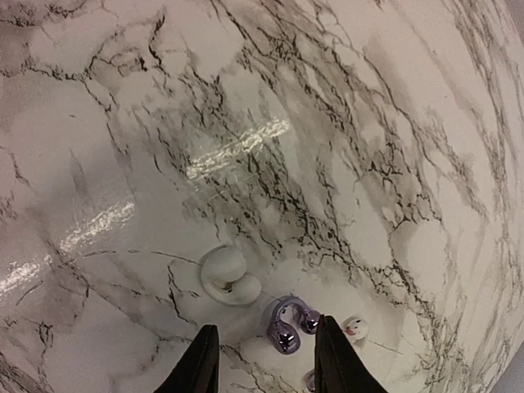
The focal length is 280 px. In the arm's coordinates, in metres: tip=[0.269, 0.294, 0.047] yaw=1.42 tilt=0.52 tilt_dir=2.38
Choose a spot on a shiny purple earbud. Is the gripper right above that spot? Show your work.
Shiny purple earbud: at (282, 335)
Spot straight below the gripper: (235, 304)
Gap right in the image ~ 0.022 m
Gap up in the image ~ -0.019 m
Image right, in the arm's axes = (cos(yaw), sin(yaw)) = (cos(1.42), sin(1.42)) = (0.150, 0.989)
Image up, in the arm's axes = (-sin(yaw), cos(yaw)) = (-0.989, 0.150)
Move = gap right * image right + gap up * image up = 0.022 * (0.150, 0.989) + (-0.019) * (-0.989, 0.150) = (0.022, 0.019) m
New position = tip + move = (0.269, 0.294) + (0.022, 0.019) = (0.291, 0.313) m
Length of the move = sqrt(0.022**2 + 0.019**2) = 0.029 m
Lined up (within 0.02 m)? 0.029 >= 0.02, so no
